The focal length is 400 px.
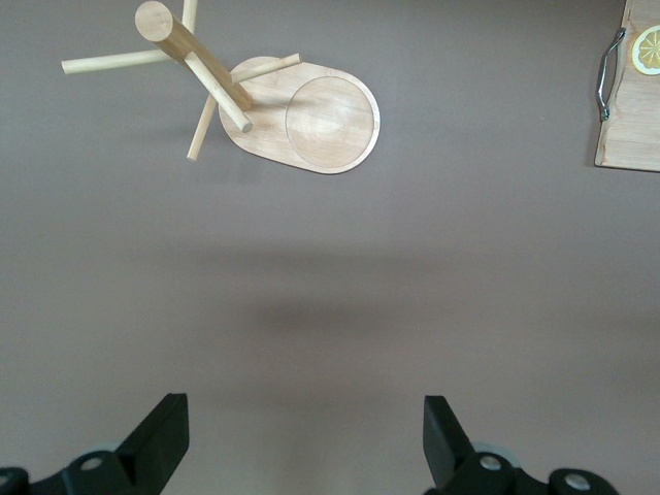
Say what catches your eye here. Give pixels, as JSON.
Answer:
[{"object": "rack", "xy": [217, 74]}]

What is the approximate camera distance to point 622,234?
0.58 metres

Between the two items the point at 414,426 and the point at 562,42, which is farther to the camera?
the point at 414,426

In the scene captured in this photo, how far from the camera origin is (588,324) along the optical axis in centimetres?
60.5

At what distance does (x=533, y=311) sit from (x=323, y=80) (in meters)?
0.45

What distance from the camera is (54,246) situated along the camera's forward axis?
0.57m

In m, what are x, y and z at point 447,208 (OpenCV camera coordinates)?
(0.161, -0.061, 0.567)

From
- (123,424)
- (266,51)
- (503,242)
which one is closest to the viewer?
(266,51)

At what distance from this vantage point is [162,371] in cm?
60.8

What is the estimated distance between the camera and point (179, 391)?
615mm

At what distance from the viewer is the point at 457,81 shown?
1.753 ft

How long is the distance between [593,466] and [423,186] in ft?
1.79

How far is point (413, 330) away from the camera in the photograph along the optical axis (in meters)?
0.60

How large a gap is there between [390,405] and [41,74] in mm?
680

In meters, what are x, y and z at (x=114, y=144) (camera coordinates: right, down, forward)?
(-0.299, -0.147, 0.543)

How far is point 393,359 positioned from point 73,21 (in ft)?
2.09

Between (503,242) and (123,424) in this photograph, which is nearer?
(503,242)

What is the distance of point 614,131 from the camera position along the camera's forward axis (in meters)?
0.53
